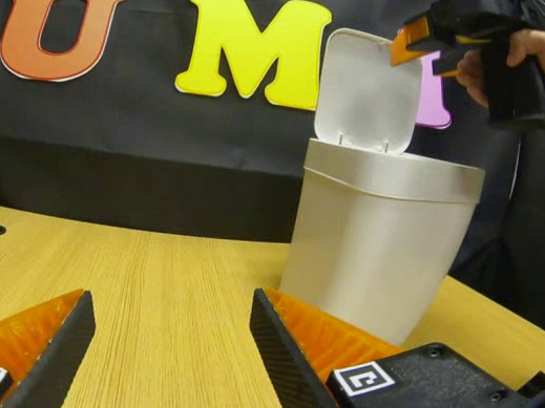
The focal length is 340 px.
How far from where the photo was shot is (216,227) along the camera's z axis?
0.703 meters

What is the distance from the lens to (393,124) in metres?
0.481

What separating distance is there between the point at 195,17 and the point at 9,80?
0.426m

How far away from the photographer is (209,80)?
0.631 meters

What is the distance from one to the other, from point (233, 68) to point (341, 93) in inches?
12.01

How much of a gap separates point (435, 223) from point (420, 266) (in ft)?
0.185

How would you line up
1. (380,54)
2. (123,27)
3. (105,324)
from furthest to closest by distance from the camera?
(123,27), (380,54), (105,324)

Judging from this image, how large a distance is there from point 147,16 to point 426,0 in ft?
2.607

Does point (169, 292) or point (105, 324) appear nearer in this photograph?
point (105, 324)

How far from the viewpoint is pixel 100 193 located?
1.989 feet

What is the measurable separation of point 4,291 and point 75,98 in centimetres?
44.6

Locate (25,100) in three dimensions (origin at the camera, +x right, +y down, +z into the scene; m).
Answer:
(-0.480, -0.227, 0.500)

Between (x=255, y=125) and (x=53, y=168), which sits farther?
(x=255, y=125)

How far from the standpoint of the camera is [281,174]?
718mm

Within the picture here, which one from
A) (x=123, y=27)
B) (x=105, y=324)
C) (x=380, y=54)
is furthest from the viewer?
(x=123, y=27)

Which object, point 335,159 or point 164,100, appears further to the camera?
point 164,100

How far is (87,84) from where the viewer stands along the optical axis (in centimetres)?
54.5

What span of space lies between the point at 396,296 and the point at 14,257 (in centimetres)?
51.9

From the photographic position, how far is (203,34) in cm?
60.1

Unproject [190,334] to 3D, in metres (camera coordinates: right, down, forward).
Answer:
(-0.086, 0.178, 0.364)

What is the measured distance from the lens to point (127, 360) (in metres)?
0.287

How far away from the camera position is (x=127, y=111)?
58.8cm

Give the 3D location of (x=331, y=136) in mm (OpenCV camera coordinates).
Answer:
(85, -102, 456)
